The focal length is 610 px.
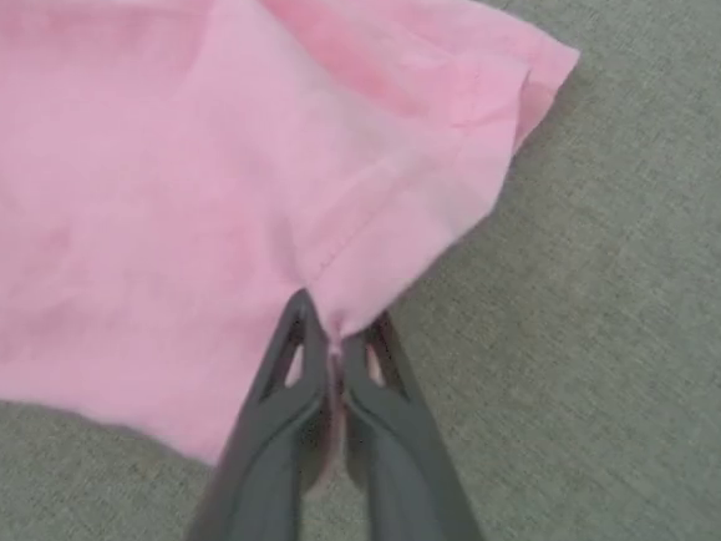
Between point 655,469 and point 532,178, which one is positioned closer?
point 655,469

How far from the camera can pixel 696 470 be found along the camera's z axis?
163mm

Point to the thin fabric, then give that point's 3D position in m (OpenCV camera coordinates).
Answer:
(64, 119), at (-0.086, -0.044, 0.177)

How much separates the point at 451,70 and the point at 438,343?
0.082 metres

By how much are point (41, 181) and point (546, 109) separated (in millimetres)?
153

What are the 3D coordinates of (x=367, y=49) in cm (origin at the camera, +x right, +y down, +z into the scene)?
(0.2, -6.6, 18.5)

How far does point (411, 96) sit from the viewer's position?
18.5 cm

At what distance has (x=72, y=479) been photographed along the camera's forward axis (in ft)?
0.542

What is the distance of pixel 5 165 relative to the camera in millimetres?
174

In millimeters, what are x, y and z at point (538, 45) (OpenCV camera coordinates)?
(56, -70, 195)

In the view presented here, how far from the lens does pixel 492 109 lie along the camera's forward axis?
18.1 cm

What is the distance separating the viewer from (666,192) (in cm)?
19.7

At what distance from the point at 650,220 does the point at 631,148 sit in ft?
0.084

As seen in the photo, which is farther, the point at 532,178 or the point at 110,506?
the point at 532,178

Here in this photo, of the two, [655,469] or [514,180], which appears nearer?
[655,469]

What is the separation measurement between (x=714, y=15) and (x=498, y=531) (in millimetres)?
189

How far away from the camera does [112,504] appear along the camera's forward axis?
0.533ft

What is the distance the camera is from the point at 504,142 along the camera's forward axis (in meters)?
0.178
